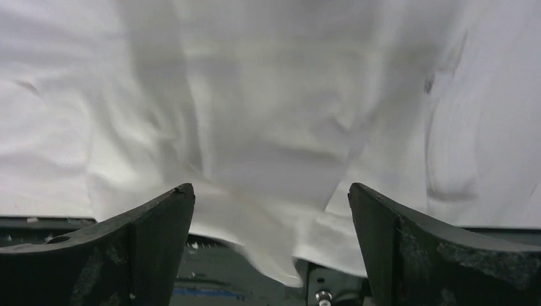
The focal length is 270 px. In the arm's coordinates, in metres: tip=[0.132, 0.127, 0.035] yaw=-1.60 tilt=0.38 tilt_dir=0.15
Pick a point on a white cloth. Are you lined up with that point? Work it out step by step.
White cloth: pixel (252, 98)
Spot straight below the gripper: (275, 160)
Error right in the picture ~ -0.013 m
Error up in the picture ~ 0.042 m
Picture right, in the arm's axes = (cos(yaw), sin(yaw)) = (cos(-1.60), sin(-1.60)) = (-0.029, -1.000)
Picture up, in the arm's axes = (-sin(yaw), cos(yaw)) = (1.000, -0.029)
Move = error right * picture right + error up * picture up = -0.013 * (-0.029, -1.000) + 0.042 * (1.000, -0.029) = (0.042, 0.012) m
Goal = tip + move = (0.132, 0.127) + (0.042, 0.012) = (0.174, 0.139) m
Distance to move = sqrt(0.042**2 + 0.012**2) = 0.044 m
Lined up (within 0.02 m)? 0.044 >= 0.02, so no
